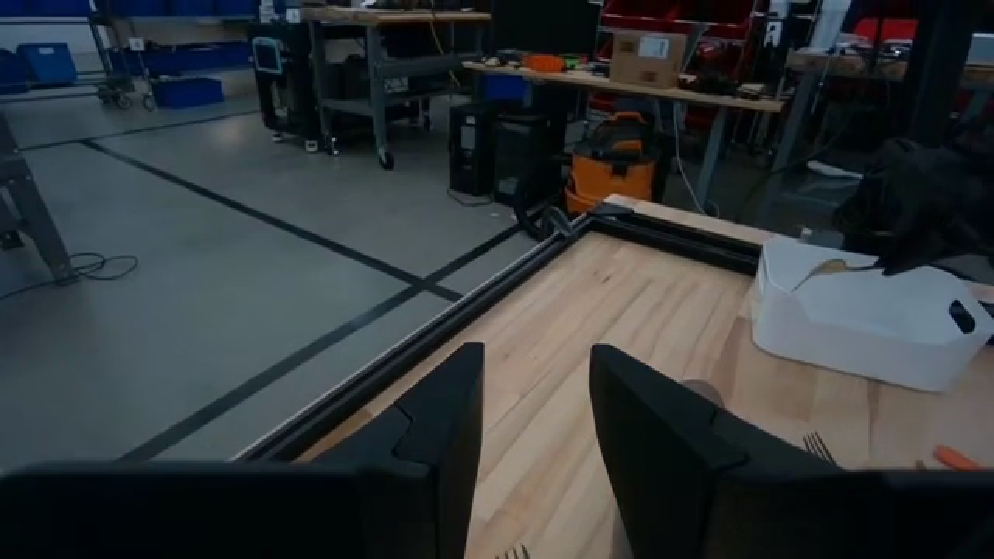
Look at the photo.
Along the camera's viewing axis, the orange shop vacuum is 274.1 centimeters out.
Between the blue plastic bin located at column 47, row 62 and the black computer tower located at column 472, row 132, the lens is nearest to the black computer tower.
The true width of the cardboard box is 35.4 centimeters.
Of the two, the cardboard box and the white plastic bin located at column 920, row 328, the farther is the cardboard box.
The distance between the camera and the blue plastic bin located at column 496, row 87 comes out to 348.3 centimeters.
